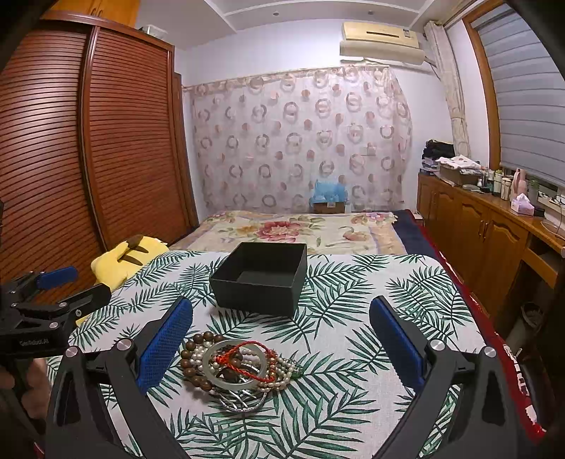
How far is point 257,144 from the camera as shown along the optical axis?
2.088 meters

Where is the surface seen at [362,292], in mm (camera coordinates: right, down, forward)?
(132, 88, 331)

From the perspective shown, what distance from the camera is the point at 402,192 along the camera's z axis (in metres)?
2.009

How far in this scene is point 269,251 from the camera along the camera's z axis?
40.6 cm

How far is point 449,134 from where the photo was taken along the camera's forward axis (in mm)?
1568

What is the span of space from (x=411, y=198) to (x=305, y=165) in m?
1.191

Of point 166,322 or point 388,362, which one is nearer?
point 166,322

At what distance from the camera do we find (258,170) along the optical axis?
7.207 ft

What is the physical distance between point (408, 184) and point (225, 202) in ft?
6.653

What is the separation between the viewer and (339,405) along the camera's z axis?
0.169 metres

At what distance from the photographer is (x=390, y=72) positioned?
1.508 metres

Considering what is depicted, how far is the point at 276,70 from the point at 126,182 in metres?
1.833

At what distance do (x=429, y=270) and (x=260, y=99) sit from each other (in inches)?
86.56

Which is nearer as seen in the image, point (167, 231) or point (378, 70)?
point (167, 231)

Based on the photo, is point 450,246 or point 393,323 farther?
point 450,246

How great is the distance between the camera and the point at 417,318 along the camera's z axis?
0.255m

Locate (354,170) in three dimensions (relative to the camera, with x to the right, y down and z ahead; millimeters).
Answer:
(735, -683, 2031)

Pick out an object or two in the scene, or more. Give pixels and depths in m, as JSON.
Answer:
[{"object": "leaf-print table", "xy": [352, 353], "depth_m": 0.230}]
